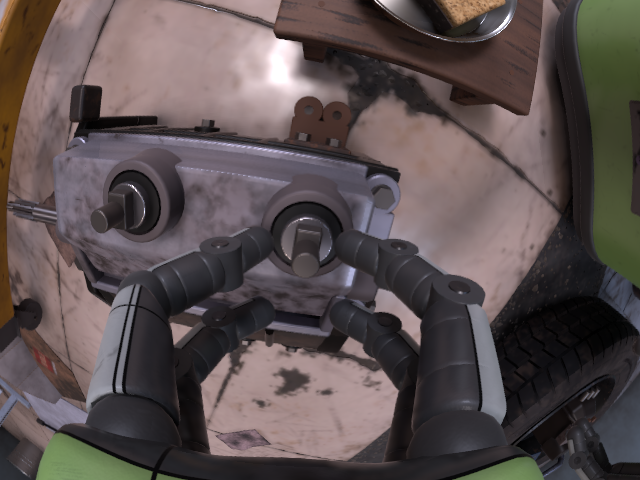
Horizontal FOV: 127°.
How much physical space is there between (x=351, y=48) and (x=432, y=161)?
0.644ft

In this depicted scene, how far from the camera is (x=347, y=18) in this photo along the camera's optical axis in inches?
7.56

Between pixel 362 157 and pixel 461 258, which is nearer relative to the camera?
pixel 362 157

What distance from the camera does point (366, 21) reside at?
0.193 meters

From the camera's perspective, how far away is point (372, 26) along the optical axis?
7.67 inches

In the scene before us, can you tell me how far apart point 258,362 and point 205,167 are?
41.8 cm

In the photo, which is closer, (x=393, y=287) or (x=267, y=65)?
(x=393, y=287)

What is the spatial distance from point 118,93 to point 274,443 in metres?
0.789

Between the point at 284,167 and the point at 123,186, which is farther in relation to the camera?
the point at 284,167

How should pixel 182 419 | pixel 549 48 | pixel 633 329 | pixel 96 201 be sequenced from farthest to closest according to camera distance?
pixel 633 329 > pixel 549 48 > pixel 96 201 > pixel 182 419

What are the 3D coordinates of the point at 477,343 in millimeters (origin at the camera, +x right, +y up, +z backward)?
(35, -23, -56)

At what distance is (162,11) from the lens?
25.9 centimetres

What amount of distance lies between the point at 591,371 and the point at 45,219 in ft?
2.758

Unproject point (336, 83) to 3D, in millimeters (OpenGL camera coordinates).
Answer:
(20, 188, -312)

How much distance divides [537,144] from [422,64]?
0.276 metres

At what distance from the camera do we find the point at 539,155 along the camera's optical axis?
344 millimetres

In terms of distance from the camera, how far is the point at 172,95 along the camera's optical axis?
307 mm

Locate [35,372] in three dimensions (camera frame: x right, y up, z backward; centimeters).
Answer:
(-86.5, -40.3, -50.3)

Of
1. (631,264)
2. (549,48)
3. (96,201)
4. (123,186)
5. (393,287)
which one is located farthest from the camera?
(549,48)

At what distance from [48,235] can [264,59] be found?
494 mm

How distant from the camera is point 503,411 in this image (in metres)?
0.040

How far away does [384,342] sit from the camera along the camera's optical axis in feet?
0.369

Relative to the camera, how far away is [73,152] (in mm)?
142
